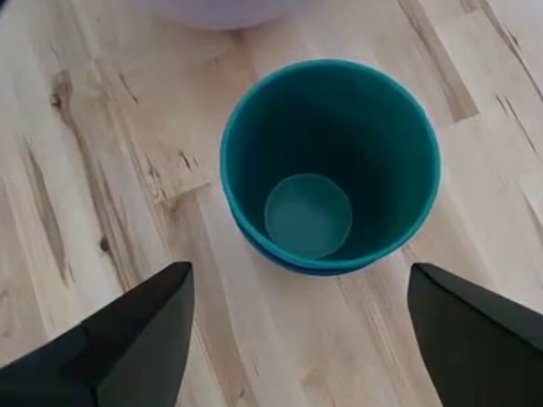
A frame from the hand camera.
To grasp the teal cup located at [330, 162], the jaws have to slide right.
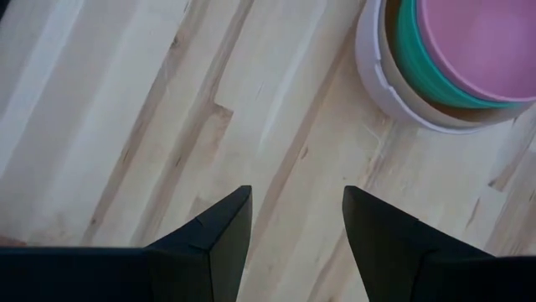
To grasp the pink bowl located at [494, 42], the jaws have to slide right.
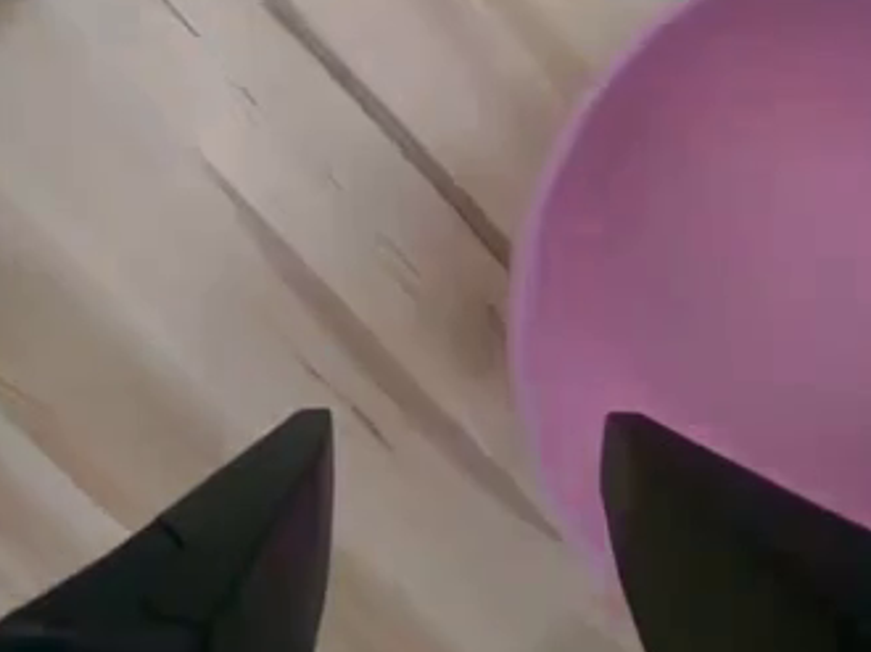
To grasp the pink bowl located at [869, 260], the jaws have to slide right.
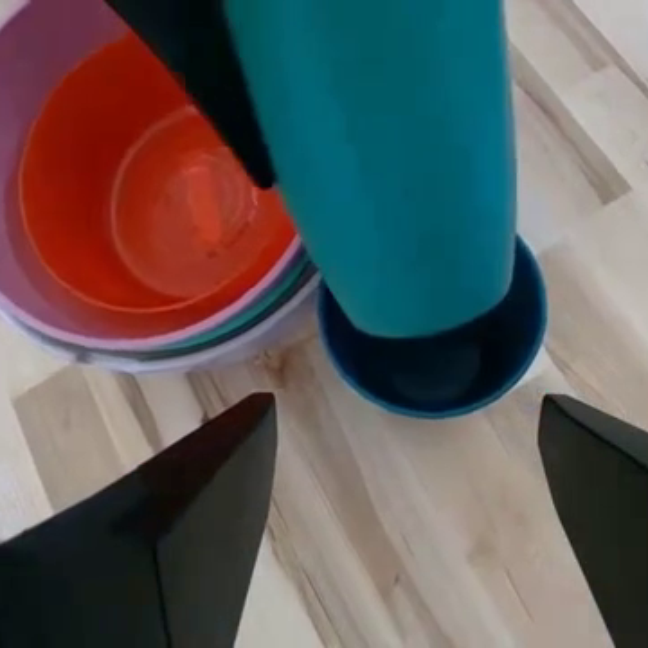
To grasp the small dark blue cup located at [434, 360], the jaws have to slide right.
